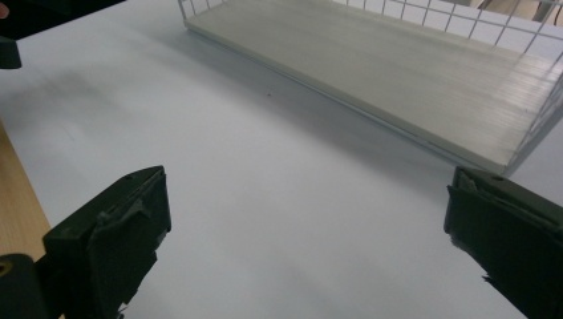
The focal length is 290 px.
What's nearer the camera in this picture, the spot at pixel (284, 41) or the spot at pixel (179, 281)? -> the spot at pixel (179, 281)
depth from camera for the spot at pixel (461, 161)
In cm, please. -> 21.2 cm
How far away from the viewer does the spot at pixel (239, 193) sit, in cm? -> 21.7 cm
